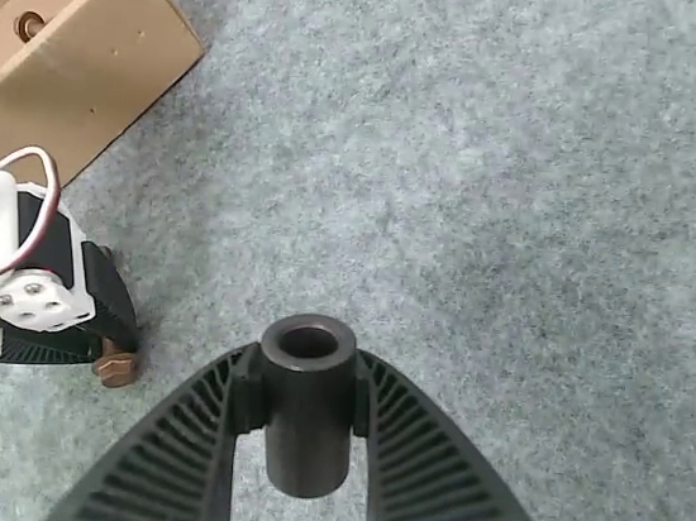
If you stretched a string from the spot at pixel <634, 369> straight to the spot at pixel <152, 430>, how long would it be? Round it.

Looks like 7 in.

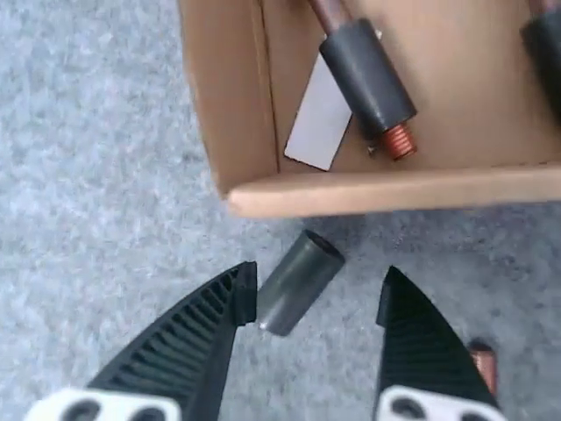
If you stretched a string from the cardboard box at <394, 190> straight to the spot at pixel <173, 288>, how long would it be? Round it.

Looks like 4 in.

